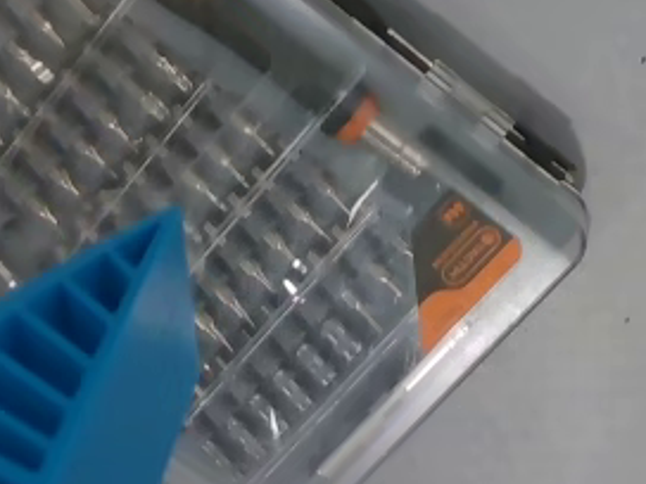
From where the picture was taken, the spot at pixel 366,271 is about 14.1 inches away.
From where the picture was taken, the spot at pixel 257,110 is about 13.6 inches away.
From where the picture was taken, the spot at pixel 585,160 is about 14.3 inches away.
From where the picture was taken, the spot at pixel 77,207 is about 14.2 inches away.
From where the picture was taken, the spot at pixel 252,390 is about 14.8 inches away.
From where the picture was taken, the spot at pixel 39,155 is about 14.0 inches away.
